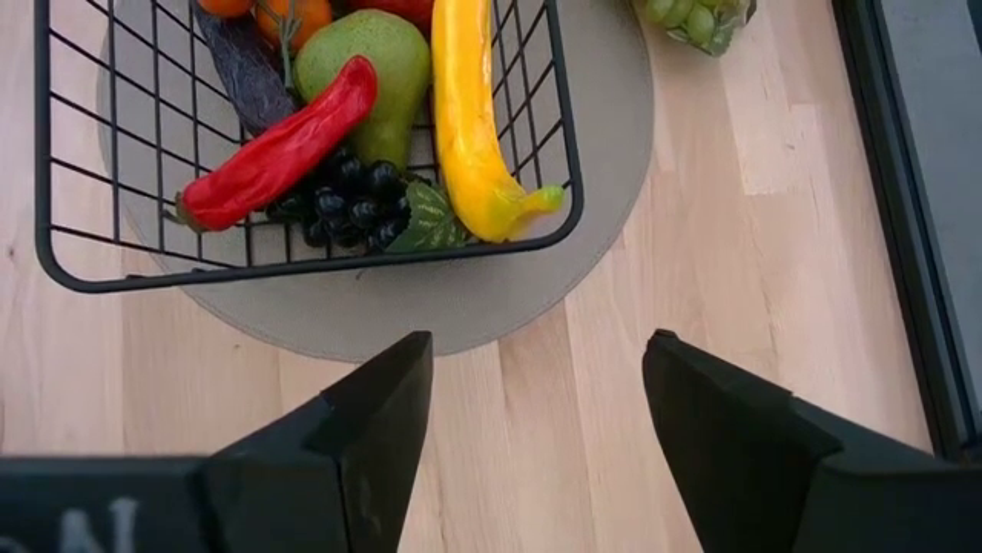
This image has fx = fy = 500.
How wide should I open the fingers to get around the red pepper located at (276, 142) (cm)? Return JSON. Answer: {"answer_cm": 3.1}
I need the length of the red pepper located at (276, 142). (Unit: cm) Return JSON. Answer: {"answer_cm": 12.8}
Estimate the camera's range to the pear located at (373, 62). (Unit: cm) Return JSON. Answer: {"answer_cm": 27.6}
